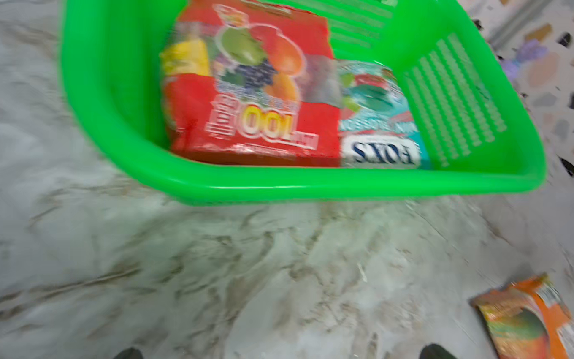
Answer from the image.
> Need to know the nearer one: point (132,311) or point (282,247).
point (132,311)
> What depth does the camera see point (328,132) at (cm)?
22.2
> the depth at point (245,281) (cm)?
20.3
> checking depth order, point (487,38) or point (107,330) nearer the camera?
point (107,330)
